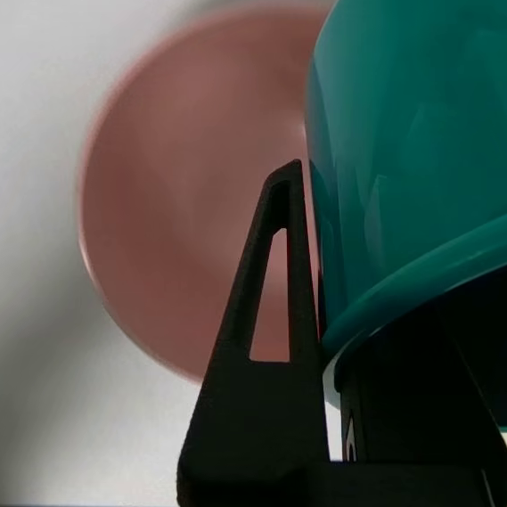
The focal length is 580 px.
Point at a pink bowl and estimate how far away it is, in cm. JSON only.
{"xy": [200, 123], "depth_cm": 25.6}
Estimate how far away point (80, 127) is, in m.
0.28
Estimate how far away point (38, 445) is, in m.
0.30
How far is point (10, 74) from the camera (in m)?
0.27
